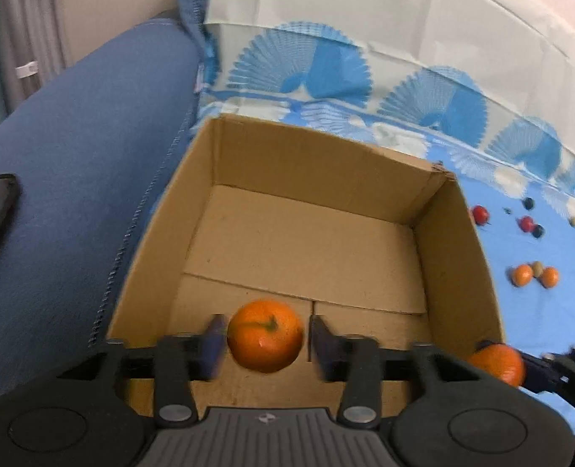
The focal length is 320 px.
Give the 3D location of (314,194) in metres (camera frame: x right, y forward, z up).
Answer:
(0.032, 0.377, 0.047)

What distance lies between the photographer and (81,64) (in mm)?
311

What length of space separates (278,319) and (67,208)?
0.189 m

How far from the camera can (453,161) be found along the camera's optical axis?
56.4cm

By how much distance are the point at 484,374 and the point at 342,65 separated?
0.576m

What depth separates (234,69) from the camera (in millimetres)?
518

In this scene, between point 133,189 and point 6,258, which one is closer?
point 6,258

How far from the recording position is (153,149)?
0.339 m

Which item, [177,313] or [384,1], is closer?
[177,313]

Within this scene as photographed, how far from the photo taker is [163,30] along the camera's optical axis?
0.436 m

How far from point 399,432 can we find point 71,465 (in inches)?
2.50

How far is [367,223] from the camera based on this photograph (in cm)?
38.6

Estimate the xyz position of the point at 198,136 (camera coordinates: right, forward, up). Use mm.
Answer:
(-82, 275, 91)

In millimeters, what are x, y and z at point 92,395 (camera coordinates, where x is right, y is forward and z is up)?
(-46, 56, -38)

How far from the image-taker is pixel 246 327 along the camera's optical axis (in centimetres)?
12.8

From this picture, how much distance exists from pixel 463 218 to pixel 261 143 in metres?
0.230

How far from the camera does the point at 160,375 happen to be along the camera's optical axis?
0.071 m

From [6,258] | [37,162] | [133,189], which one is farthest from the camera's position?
[133,189]

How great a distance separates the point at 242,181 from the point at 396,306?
22.8 cm

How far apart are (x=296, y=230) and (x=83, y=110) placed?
27.1 cm

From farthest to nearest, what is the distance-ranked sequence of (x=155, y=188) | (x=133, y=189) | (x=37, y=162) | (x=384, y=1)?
(x=384, y=1) > (x=155, y=188) > (x=133, y=189) > (x=37, y=162)

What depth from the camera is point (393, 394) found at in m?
0.249
